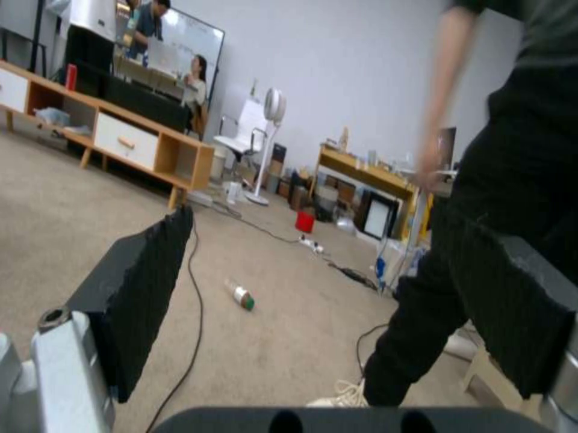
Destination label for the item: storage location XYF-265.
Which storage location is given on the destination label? The storage location given on the label is XYF-265.
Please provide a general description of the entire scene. The photo shows a tilted, low view of an indoor workspace, framed by the dark jaws of a gripper. A person in dark trousers stands on the right, while other people are gathered near a whiteboard in the upper left. A low wooden cabinet, a cluttered table, cables and a small cylindrical item on the floor are also visible.
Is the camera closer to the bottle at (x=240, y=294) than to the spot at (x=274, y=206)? Yes.
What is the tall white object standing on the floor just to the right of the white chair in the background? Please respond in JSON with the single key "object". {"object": "pedestal fan"}
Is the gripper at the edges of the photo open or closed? The gripper is open.
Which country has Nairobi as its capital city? Kenya
